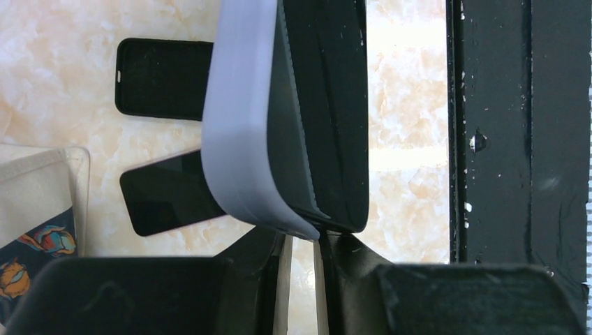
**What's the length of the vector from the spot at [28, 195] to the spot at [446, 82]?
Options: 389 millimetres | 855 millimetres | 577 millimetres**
389 millimetres

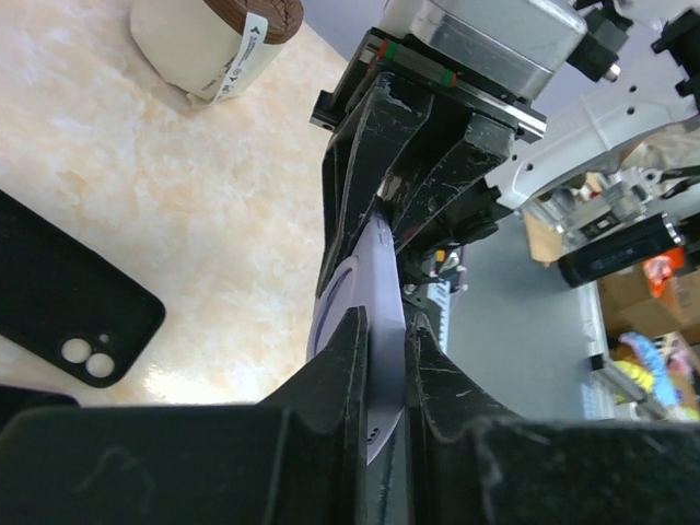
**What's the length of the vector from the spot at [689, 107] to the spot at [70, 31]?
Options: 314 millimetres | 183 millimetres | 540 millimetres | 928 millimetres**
540 millimetres

